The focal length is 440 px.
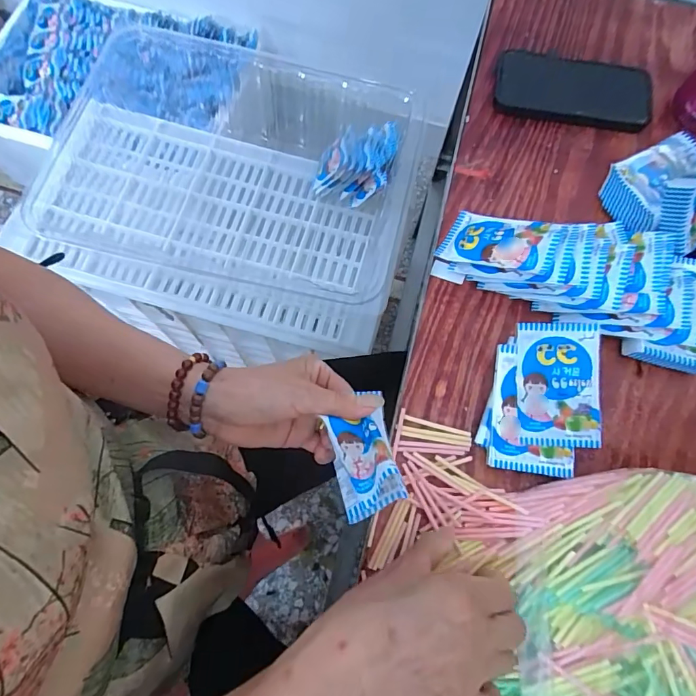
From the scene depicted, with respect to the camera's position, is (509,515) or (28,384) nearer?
(28,384)

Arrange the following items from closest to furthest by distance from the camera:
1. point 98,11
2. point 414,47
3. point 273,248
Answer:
point 273,248, point 414,47, point 98,11

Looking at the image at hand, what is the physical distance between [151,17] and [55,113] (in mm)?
326

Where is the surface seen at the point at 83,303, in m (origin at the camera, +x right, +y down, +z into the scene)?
(-0.206, -0.035, 0.342)

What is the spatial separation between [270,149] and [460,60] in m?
0.470

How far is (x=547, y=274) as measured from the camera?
0.384m

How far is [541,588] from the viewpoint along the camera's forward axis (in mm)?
321

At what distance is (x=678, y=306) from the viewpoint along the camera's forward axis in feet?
1.220

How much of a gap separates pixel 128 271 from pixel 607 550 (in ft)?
2.164

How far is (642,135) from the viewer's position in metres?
0.476

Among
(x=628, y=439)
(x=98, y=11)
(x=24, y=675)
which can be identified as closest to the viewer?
(x=24, y=675)

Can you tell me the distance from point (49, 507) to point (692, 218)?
0.540 meters

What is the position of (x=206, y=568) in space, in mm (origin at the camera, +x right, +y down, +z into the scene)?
(-118, 184, 367)

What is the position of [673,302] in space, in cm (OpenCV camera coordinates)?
(27.7, -3.8, 37.4)

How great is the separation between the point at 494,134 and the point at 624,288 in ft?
0.720

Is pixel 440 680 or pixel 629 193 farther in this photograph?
pixel 629 193

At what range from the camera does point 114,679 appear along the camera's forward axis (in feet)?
1.013

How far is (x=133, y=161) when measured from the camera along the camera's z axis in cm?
72.7

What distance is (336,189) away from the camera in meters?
0.683

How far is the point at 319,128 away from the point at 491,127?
2.595ft

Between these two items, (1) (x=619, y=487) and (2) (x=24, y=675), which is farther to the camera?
(1) (x=619, y=487)

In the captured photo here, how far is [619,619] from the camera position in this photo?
0.993 ft

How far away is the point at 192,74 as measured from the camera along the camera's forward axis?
92.9 cm
